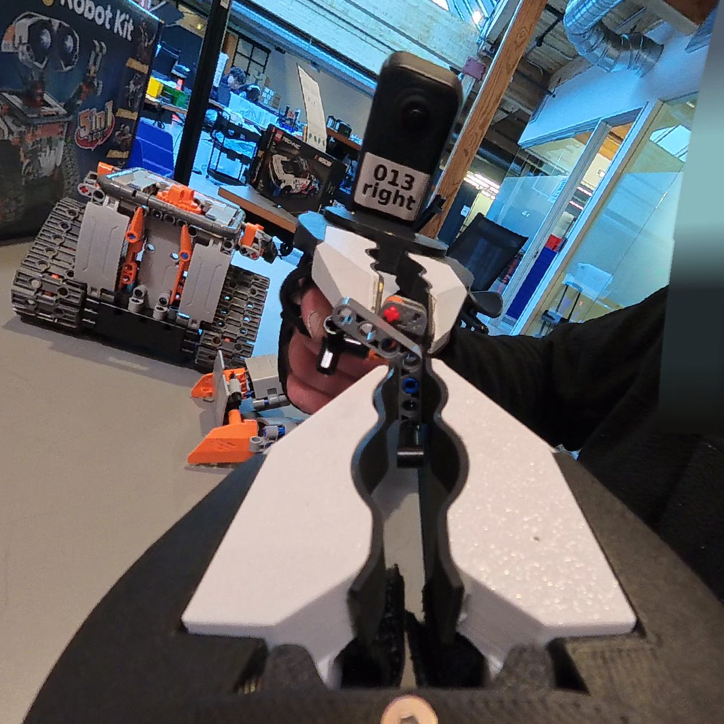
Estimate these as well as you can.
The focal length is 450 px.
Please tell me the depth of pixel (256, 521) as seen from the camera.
Approx. 7.9 cm
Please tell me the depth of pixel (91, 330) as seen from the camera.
Approx. 36.5 cm
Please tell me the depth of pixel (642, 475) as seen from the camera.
Approx. 29.8 cm
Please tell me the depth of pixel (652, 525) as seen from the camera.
Approx. 27.7 cm
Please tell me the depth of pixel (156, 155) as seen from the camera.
Approx. 79.0 cm
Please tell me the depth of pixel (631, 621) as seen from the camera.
Approx. 5.6 cm
